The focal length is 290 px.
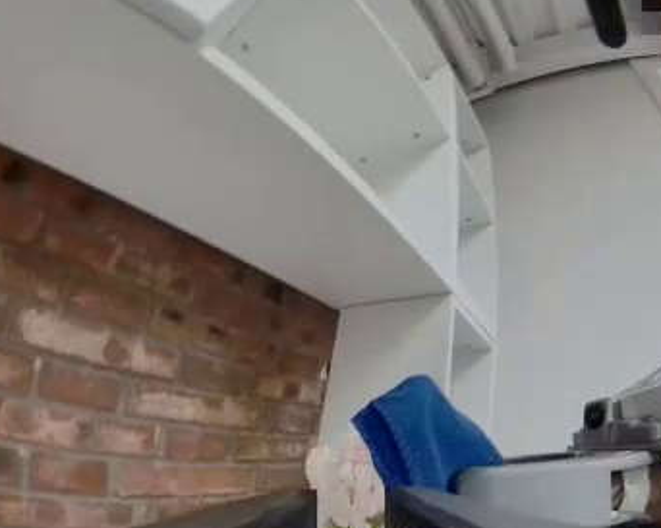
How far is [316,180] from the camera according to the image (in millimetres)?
279

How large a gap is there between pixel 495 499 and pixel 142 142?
0.37 m

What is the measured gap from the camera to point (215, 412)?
0.42 meters

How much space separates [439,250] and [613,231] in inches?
34.93

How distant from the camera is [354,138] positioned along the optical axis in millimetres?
614

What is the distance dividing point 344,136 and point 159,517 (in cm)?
76.3

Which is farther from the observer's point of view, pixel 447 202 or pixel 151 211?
pixel 447 202

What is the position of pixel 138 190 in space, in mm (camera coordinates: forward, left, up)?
(326, 228, 97)

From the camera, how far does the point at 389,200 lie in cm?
59.1

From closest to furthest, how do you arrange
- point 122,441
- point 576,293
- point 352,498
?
point 352,498 → point 122,441 → point 576,293

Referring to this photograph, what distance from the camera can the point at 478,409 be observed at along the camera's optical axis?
539mm

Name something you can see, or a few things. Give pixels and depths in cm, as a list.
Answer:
- cloth [416, 428]: 11.1 cm
- flowers [344, 513]: 18.6 cm

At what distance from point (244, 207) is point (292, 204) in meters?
0.06

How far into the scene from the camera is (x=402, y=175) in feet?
1.96

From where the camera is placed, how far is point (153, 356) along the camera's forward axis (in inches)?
15.04

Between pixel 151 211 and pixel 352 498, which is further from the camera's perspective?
pixel 151 211

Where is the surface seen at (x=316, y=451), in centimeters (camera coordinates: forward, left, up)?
(26.3, 1.8, -19.4)

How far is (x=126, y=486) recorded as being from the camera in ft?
0.94
